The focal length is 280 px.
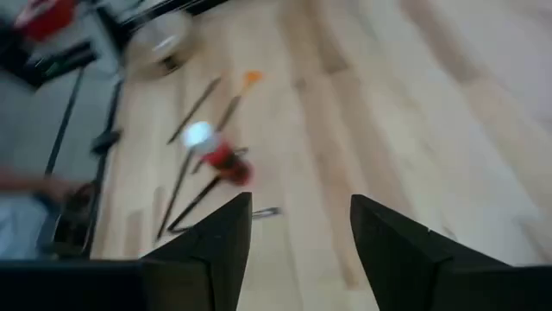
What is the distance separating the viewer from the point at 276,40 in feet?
1.485

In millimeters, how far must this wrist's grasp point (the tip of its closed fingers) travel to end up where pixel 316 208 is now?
197

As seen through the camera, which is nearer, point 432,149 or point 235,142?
point 432,149

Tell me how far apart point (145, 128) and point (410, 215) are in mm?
405

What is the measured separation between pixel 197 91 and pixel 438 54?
0.349m

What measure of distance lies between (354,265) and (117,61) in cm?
56.7

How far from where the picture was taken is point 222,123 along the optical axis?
40.3cm

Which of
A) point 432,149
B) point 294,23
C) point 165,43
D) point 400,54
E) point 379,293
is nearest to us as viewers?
point 379,293

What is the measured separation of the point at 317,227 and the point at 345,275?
5.2 cm

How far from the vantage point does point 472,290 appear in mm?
49

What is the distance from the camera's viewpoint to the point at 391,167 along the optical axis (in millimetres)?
294

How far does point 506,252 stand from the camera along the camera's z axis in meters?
0.229

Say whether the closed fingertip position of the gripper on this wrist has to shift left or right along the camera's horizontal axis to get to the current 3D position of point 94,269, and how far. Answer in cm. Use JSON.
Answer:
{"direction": "left", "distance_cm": 3.3}

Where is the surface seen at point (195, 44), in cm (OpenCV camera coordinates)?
(-14.9, -20.7, 51.4)

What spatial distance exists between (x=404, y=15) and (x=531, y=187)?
27.0 cm

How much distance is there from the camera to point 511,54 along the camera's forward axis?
309mm

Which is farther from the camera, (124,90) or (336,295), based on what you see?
(124,90)

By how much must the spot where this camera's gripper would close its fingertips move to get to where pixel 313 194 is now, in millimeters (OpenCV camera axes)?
(30, 23, 198)

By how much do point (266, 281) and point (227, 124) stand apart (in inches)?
8.53

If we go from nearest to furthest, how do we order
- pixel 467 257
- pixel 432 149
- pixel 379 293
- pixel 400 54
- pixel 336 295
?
pixel 467 257 → pixel 379 293 → pixel 336 295 → pixel 432 149 → pixel 400 54

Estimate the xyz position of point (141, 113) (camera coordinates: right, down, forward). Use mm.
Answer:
(-232, -74, 477)

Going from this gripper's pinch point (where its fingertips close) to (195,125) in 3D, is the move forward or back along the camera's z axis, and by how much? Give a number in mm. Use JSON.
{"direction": "forward", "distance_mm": 168}

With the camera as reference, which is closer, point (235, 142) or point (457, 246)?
point (457, 246)

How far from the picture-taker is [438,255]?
0.200 ft

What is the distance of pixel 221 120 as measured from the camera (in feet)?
1.338

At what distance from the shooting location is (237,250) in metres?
0.083

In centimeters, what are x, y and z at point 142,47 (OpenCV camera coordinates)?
(-24.8, -20.3, 51.5)
